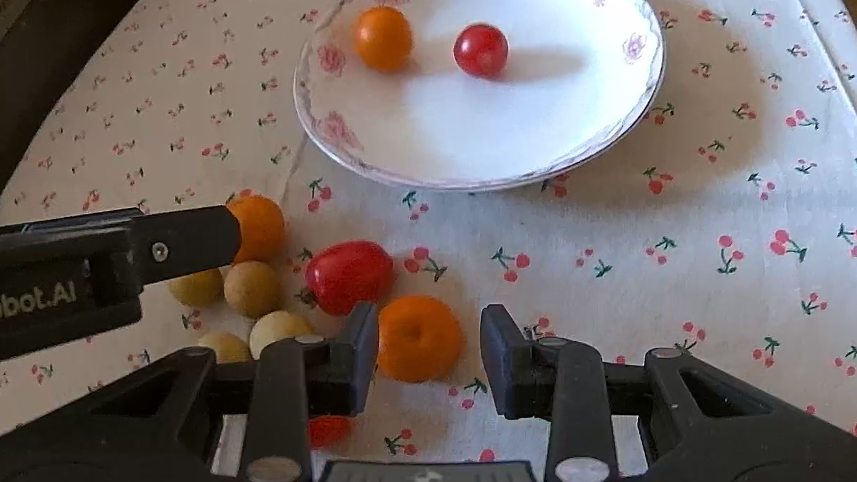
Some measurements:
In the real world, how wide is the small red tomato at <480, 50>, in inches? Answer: ~1.1 in
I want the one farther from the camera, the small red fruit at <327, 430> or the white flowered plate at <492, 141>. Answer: the white flowered plate
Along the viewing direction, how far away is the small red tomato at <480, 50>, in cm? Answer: ~25.9 cm
